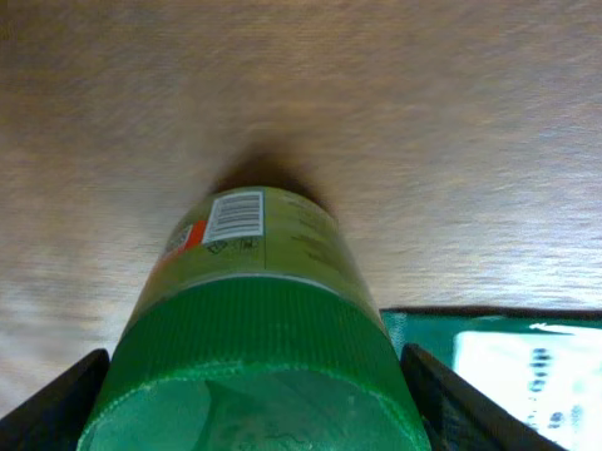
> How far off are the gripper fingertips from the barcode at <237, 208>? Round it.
approximately 4 centimeters
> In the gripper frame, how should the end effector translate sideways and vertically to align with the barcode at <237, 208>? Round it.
left: 1 centimeter, up: 3 centimeters
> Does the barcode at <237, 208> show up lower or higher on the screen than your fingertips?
higher
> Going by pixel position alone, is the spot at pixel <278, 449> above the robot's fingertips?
no
